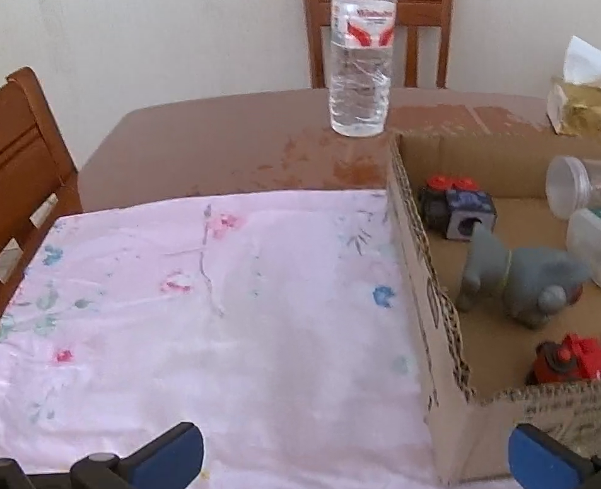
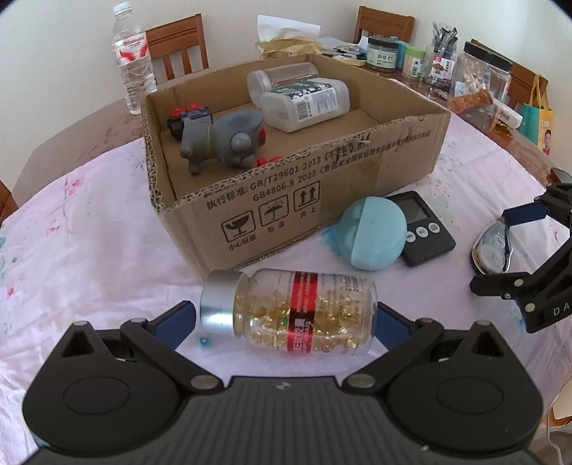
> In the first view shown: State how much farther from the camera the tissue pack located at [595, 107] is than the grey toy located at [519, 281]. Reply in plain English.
I'd say 24.5 centimeters.
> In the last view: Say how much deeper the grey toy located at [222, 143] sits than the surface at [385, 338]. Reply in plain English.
Something like 8.7 centimeters.
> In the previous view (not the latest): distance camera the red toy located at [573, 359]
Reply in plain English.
I'd say 20.0 centimeters.
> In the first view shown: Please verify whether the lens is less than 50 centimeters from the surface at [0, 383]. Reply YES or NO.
YES
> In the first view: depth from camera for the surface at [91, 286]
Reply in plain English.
The depth is 33.3 centimeters.
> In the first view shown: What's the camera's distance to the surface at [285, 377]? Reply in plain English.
About 25.4 centimeters from the camera.
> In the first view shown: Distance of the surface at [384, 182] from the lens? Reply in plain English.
Looks like 42.5 centimeters.
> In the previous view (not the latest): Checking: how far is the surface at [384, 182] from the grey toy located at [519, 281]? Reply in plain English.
Around 21.4 centimeters, point to point.
